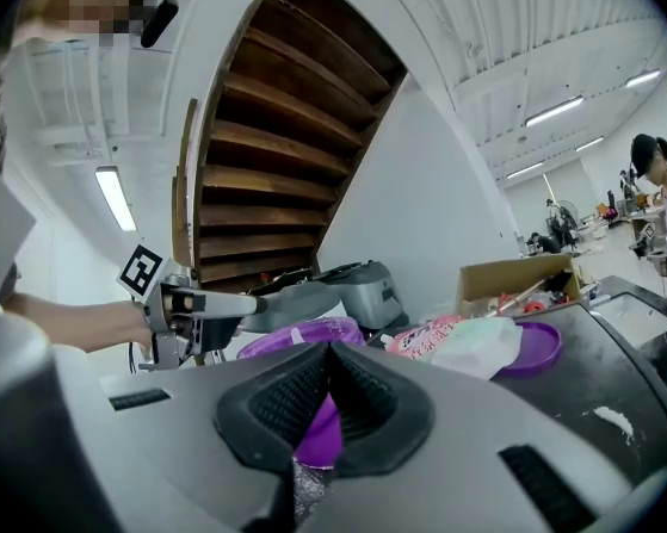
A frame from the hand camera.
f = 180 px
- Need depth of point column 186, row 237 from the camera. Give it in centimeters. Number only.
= 131.1
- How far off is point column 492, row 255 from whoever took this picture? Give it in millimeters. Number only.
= 1030
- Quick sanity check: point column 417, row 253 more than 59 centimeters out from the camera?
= yep
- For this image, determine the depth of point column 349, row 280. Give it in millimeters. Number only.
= 1146
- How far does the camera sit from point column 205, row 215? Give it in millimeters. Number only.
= 1042
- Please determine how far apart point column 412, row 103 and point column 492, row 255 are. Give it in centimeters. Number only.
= 136.9
